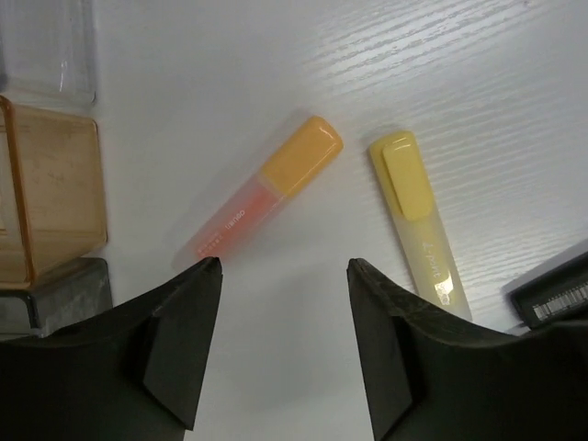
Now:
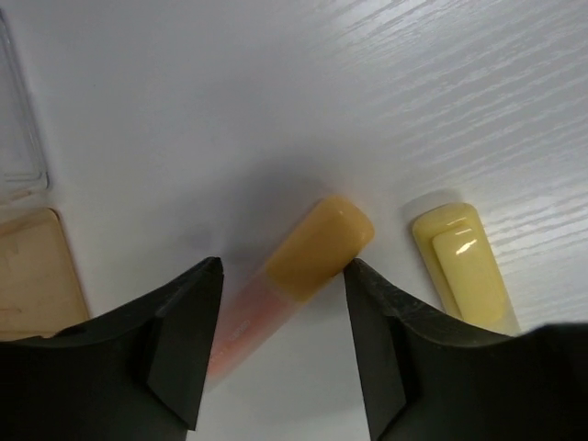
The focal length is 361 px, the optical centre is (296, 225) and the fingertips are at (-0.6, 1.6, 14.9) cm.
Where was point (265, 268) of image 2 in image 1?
[261, 169]
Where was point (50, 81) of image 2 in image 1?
[112, 22]
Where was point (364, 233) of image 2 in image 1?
[336, 144]
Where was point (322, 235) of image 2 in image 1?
[306, 145]
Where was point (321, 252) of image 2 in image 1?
[305, 156]
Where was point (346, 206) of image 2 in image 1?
[324, 123]
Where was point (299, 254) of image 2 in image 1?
[289, 157]
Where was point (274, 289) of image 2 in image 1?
[267, 185]
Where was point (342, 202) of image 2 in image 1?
[321, 121]
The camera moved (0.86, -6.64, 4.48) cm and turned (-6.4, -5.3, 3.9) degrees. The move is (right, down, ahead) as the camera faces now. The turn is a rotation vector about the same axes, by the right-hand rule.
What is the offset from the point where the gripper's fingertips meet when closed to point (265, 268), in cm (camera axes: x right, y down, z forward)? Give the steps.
Match in image 1: (261, 169)
Lens distortion: small
With the camera's turn undone = (261, 169) rotated by (6.4, 5.3, -3.9) degrees = (289, 129)
Parallax in y = 129 - 268 = -139 px
Pixels from centre = 129 - 225 = -96 px
Depth = (focal length * move down - pixels from centre * move ahead) / parallax = (361 * (-6.64) - (-96) * 4.48) / (-139) = (-2397.04 - (-430.08)) / (-139) = -1966.96 / (-139) = 14.2 cm
Right of the camera = (x - centre x) * depth / focal length = (265 - 296) * 14.2 / 361 = -1.2 cm
Down from the camera = (y - centre y) * depth / focal length = (268 - 225) * 14.2 / 361 = 1.7 cm
From the fingertips = (right, down, depth) - fingertips = (-1.2, 1.7, 14.2) - (-0.6, 1.6, 14.9) = (-0.6, 0.1, -0.7) cm
Between the fingers? yes
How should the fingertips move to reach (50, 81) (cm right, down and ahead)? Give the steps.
Match in image 1: (112, 22)
Lens distortion: small
With the camera's turn undone = (112, 22) rotated by (6.4, 5.3, -3.9) degrees = (126, -11)
Parallax in y = -11 - 81 = -92 px
Pixels from centre = -11 - 225 = -236 px
Depth = (focal length * move down - pixels from centre * move ahead) / parallax = (361 * (-6.64) - (-236) * 4.48) / (-92) = (-2397.04 - (-1057.28)) / (-92) = -1339.76 / (-92) = 14.6 cm
Right of the camera ≈ -10.1 cm
Down from the camera ≈ -5.9 cm
From the fingertips = (right, down, depth) - fingertips = (-10.1, -5.9, 14.6) - (-0.6, 1.6, 14.9) = (-9.5, -7.5, -0.3) cm
Between the fingers? no
